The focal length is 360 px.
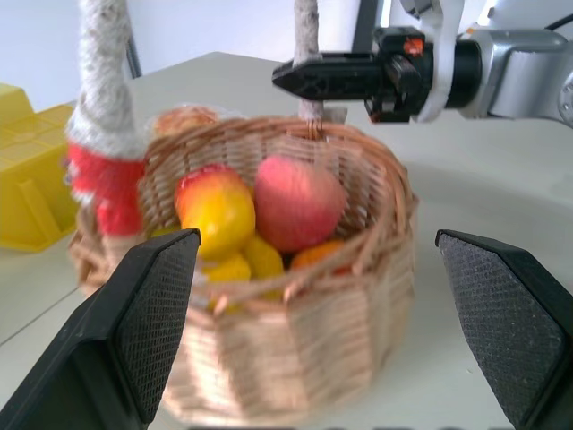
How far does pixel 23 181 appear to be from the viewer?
0.29 m

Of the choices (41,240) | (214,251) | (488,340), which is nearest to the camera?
(488,340)

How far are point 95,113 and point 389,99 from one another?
180mm

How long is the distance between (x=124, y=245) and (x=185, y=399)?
3.13 inches

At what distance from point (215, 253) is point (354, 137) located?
0.385 feet

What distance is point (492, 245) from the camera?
8.0cm

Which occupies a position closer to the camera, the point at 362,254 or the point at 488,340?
the point at 488,340

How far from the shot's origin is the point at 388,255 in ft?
0.53

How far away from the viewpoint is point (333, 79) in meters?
0.23

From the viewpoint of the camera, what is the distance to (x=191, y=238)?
0.324ft

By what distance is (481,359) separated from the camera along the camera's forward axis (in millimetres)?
82

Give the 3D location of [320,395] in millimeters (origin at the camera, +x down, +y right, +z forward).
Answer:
(90, 17, 176)

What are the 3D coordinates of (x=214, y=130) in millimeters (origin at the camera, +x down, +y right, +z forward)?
(-66, -55, 269)

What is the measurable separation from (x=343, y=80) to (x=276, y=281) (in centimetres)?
15.0

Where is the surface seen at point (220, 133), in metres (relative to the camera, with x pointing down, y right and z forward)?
(-0.064, -0.051, 0.272)

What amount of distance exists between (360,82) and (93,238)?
18.2 centimetres

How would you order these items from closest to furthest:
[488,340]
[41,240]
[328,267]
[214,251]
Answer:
[488,340] → [328,267] → [214,251] → [41,240]

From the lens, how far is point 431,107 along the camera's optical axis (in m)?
0.23

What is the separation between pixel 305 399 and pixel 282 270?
0.276 ft

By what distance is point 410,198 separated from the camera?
0.618 feet

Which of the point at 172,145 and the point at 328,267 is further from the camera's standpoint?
the point at 172,145

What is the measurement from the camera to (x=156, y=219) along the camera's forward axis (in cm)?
26.9

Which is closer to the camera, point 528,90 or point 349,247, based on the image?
point 349,247
